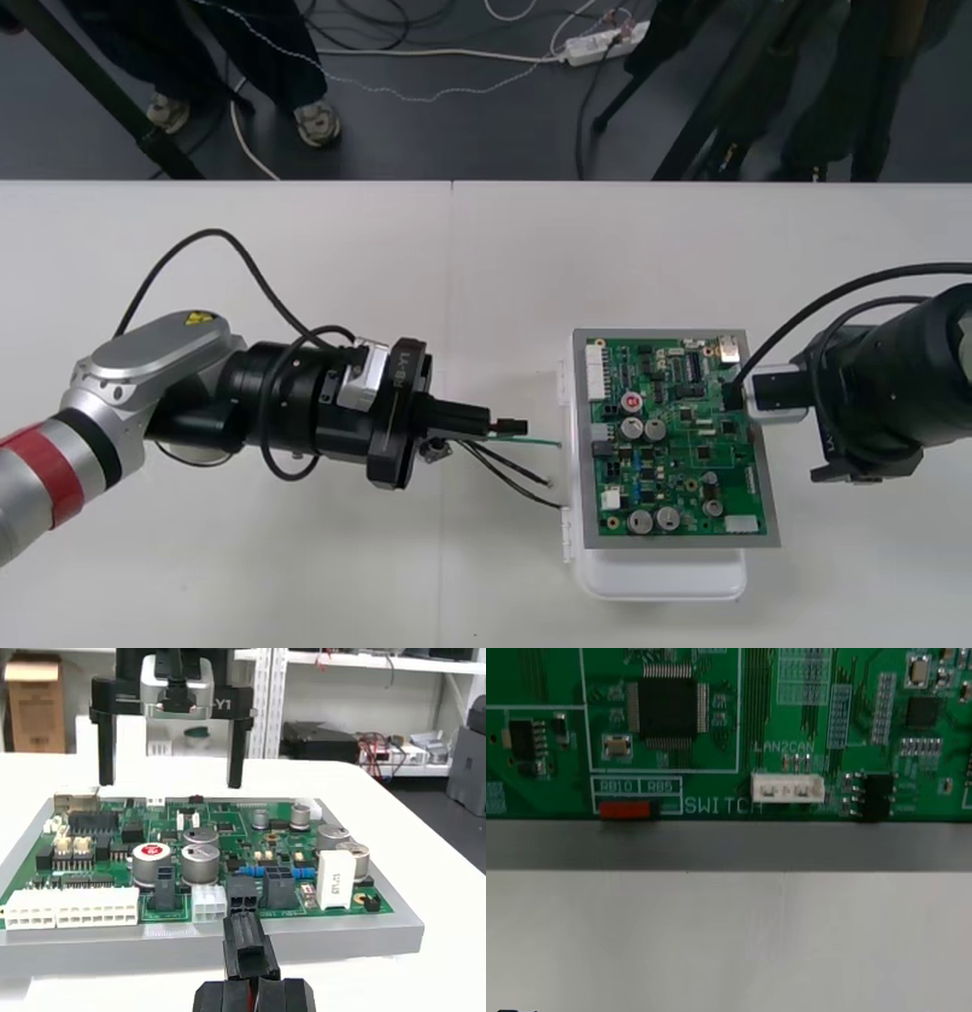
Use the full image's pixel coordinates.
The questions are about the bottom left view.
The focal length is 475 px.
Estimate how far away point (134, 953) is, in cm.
19.4
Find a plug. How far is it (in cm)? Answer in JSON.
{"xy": [250, 956], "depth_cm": 12.2}
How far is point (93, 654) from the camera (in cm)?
252.9
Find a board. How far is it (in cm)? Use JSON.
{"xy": [102, 859], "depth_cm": 25.5}
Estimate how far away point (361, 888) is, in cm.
23.9
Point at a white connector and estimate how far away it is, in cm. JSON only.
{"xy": [211, 903], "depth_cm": 20.3}
